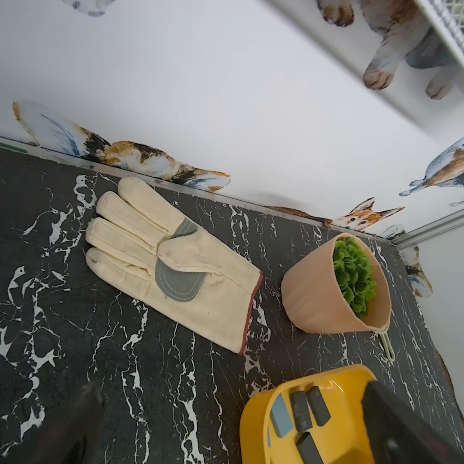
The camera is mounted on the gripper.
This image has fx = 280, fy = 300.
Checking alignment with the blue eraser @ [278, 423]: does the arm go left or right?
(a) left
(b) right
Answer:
(b)
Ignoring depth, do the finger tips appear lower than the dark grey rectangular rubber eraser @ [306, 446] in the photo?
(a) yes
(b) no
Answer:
(b)
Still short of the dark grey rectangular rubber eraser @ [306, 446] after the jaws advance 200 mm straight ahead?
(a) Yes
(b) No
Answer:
(b)
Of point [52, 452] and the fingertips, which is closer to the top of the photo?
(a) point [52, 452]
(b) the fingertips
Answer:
(b)
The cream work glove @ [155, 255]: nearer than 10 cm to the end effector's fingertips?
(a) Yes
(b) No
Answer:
(b)
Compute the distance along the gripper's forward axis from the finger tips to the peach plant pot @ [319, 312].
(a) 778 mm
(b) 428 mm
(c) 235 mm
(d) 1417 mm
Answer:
(c)
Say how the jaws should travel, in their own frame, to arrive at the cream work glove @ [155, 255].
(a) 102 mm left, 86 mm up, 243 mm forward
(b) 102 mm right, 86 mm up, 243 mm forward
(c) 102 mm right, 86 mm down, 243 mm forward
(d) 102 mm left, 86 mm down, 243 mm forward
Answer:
(d)
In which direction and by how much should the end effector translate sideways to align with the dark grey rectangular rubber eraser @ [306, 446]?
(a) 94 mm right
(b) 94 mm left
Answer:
(a)
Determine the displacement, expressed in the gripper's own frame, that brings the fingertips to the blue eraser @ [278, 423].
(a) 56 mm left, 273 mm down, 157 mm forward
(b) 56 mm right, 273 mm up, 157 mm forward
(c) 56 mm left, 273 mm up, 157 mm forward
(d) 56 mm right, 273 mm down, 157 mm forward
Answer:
(d)
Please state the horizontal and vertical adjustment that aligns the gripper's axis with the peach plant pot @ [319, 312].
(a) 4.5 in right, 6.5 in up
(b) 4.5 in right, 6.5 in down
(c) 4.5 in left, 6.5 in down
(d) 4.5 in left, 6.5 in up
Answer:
(b)
